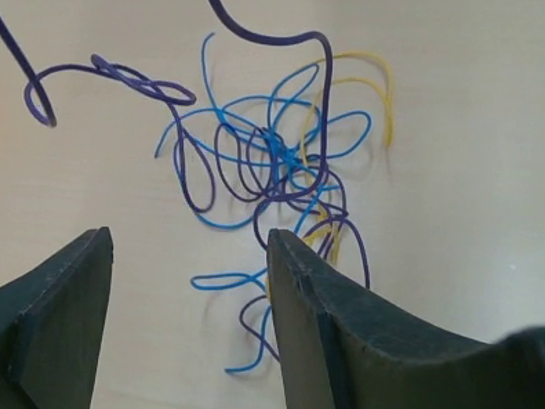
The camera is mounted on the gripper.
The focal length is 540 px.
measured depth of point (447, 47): 357 mm
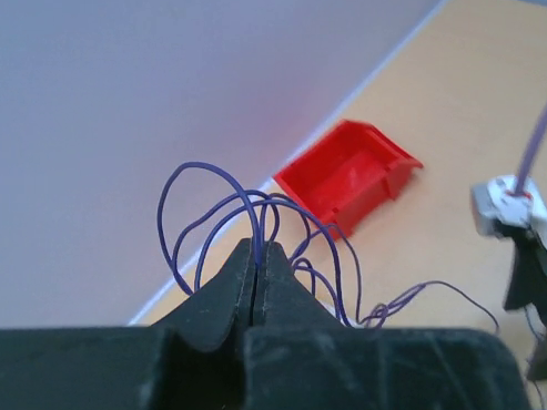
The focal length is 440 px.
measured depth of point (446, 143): 655 mm
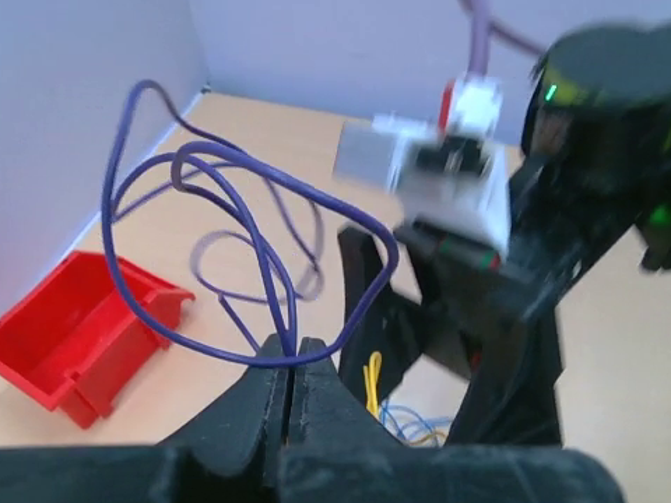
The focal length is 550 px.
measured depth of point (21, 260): 611 mm
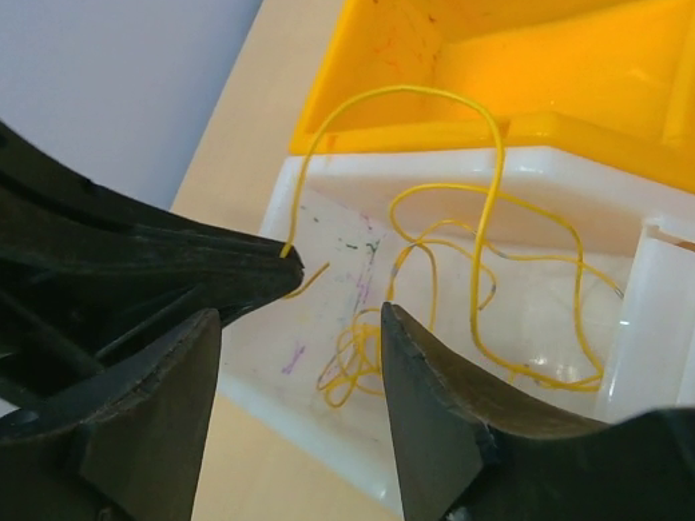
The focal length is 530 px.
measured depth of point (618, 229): 186 mm
